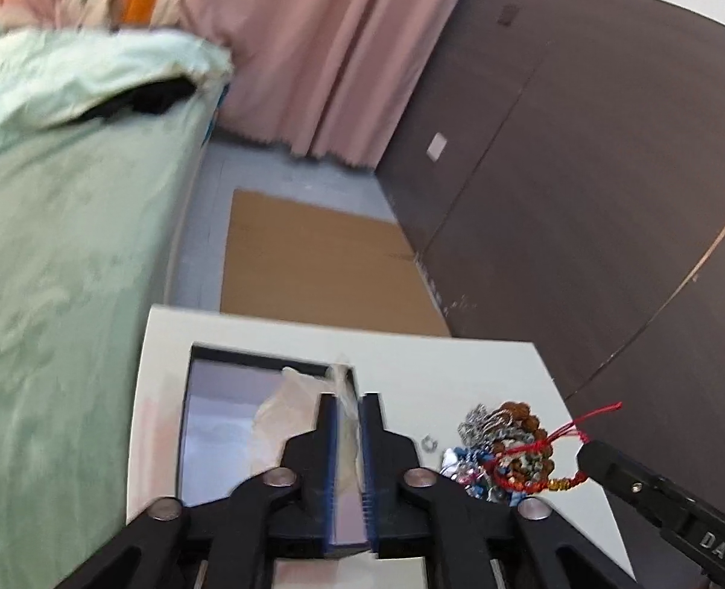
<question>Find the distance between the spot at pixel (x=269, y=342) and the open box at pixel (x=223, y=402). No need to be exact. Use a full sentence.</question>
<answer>From the spot at pixel (x=269, y=342) to the open box at pixel (x=223, y=402) it is 7 centimetres.</answer>
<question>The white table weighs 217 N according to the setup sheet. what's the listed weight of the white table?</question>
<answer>The white table is listed at 217 N.</answer>
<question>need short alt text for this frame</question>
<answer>A black gripper over a white tabletop with an open box and a pile of beaded jewelry, next to a bed.</answer>
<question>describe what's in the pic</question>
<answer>A gripper is reaching over a white table holding an open box with a crumpled pale sheet in it and a tangle of beads, chains and red cord, with a green-covered bed, pink curtains and a dark panelled wall around it.</answer>
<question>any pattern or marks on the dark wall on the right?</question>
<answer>It's mostly plain dark brown with thin seam lines running across it and a few pale scuffs near the floor.</answer>
